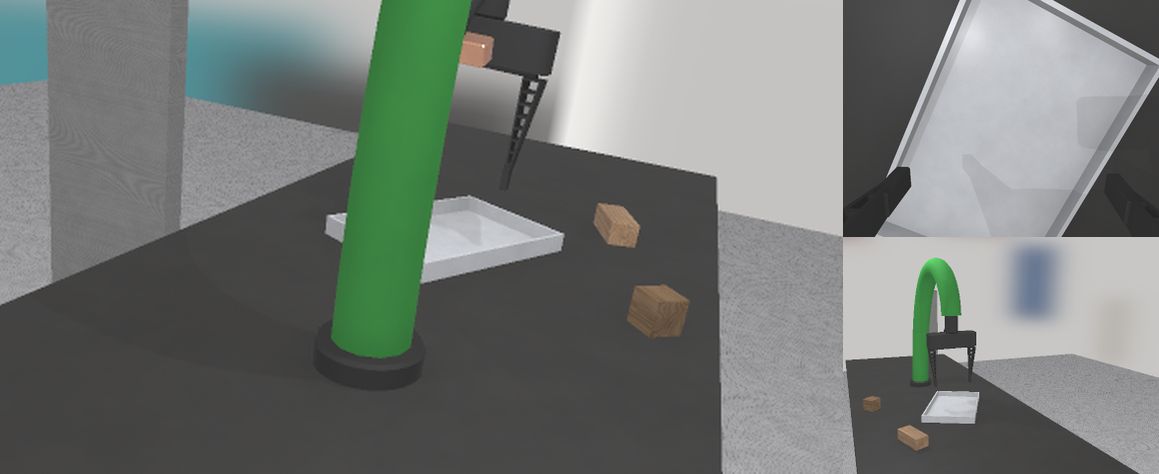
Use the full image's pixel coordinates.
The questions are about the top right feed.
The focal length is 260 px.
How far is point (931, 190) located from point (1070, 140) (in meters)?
0.132

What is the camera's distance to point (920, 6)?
7.92 inches

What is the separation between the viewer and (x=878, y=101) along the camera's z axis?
0.219 metres

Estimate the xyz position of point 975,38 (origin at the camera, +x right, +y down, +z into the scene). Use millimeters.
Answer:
(-20, -63, 203)

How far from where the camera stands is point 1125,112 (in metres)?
0.207

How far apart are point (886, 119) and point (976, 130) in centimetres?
7.7

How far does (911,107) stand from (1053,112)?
12.0cm

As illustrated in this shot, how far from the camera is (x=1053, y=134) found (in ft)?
0.728

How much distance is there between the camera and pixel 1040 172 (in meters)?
0.230

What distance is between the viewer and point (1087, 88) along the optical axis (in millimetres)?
212

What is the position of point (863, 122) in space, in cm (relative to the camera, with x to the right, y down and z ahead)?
(-11.7, 0.3, 22.3)

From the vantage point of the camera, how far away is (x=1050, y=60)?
0.207 meters

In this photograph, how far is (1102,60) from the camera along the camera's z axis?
8.14 inches

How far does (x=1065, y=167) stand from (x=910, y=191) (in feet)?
0.465

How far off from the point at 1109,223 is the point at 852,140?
248 mm

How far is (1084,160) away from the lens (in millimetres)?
227

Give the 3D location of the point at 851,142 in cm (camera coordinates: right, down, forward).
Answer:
(-12.9, 2.1, 22.8)
